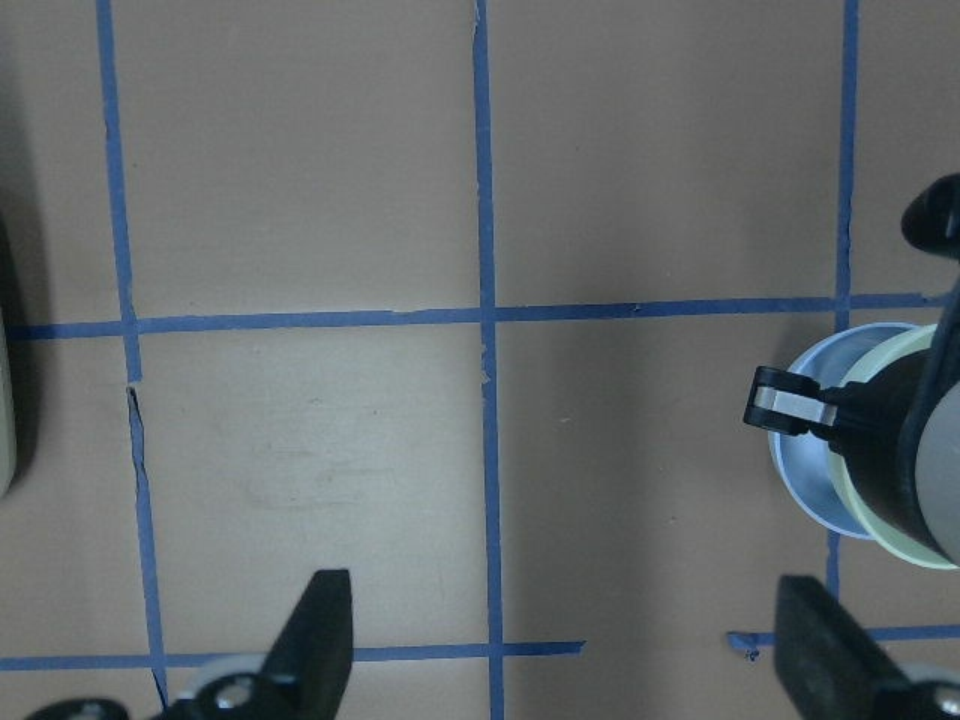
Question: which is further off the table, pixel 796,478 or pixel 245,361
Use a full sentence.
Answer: Of pixel 796,478 and pixel 245,361, pixel 796,478 is higher.

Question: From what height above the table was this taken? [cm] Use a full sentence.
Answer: The camera is 47.5 centimeters above the table.

